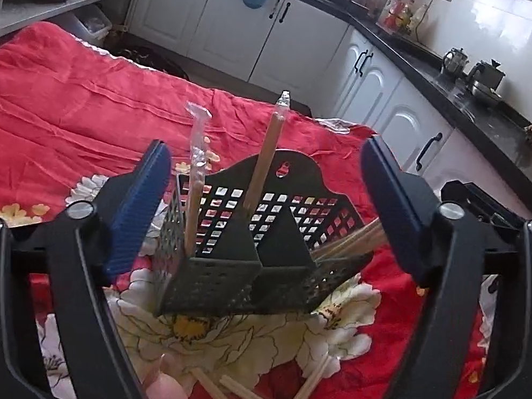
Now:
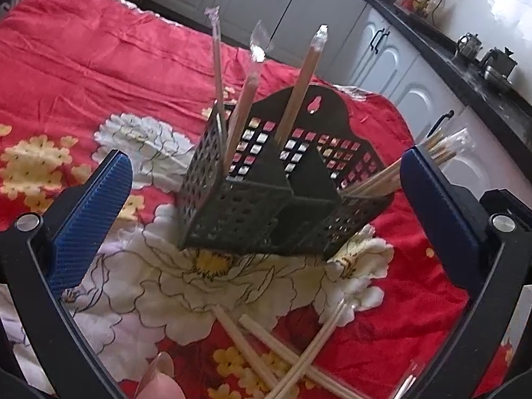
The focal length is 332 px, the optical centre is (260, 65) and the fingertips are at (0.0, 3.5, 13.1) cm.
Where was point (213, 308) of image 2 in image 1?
[193, 370]
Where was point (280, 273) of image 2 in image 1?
[260, 332]
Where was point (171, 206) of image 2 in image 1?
[147, 270]
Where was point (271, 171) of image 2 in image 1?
[240, 241]
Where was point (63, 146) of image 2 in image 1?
[34, 214]
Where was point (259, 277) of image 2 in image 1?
[238, 338]
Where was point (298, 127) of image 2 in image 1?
[268, 192]
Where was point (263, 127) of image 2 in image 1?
[230, 194]
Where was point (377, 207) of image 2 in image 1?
[356, 265]
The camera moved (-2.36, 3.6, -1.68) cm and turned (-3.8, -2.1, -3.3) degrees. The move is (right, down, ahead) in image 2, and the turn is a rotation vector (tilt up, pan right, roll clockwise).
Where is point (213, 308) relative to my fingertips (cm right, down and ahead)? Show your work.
In image 1: (193, 370)
Lens distortion: too large to triangulate
Estimated depth ≈ 21.3 cm
Right of the camera ≈ -3.8 cm
Down from the camera ≈ 19.7 cm
Offset = (right, down, depth) - fingertips = (-3.8, 19.7, 21.3) - (0.0, 3.5, 13.1) = (-3.8, 16.2, 8.2) cm
Would closing now pinch that exact spot? no
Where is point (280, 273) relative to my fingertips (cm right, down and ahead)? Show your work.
In image 1: (260, 332)
Lens distortion: too large to triangulate
Estimated depth ≈ 26.5 cm
Right of the camera ≈ 1.9 cm
Down from the camera ≈ 19.4 cm
Offset = (right, down, depth) - fingertips = (1.9, 19.4, 26.5) - (0.0, 3.5, 13.1) = (1.9, 15.9, 13.4) cm
Would closing now pinch that exact spot? no
